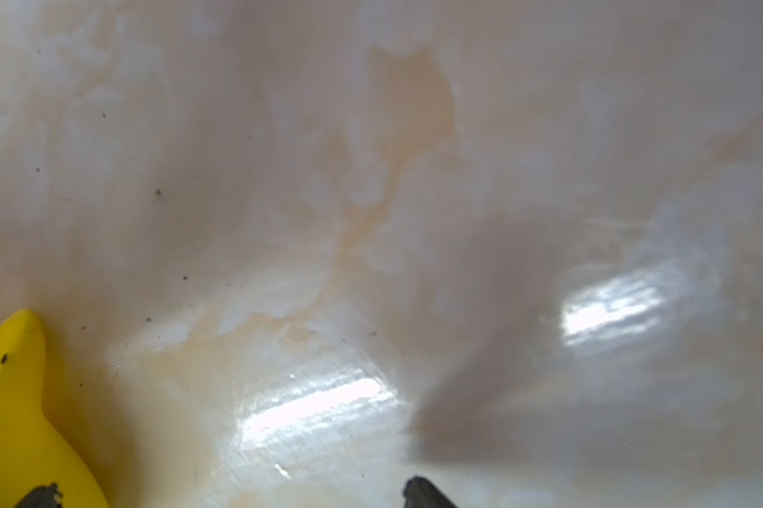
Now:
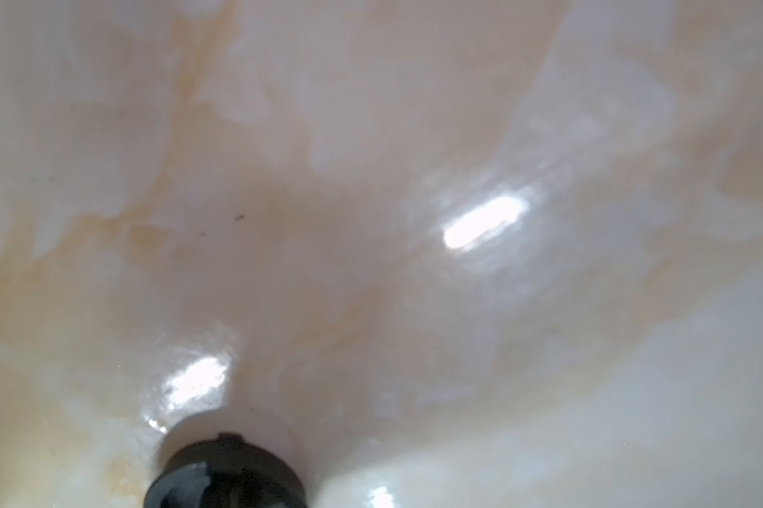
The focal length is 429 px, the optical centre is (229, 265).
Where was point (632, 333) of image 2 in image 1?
[705, 481]
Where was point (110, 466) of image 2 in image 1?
[238, 495]
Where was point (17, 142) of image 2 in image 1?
[222, 260]
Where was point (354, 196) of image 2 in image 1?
[463, 334]
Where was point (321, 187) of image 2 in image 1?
[438, 324]
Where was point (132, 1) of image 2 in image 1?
[319, 191]
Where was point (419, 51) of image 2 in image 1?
[522, 247]
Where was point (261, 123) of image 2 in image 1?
[397, 275]
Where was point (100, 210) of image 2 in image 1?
[270, 312]
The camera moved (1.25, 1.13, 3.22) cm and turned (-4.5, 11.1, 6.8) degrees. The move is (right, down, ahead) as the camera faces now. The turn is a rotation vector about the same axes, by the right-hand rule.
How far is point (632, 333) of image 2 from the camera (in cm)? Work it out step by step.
In image 1: (705, 481)
Lens distortion: small, but non-square pixels can throw off triangulation
Depth by eye ≈ 6.8 cm
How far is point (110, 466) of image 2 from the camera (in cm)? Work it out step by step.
In image 1: (238, 495)
Lens distortion: small, but non-square pixels can throw off triangulation
Depth by eye ≈ 10.1 cm
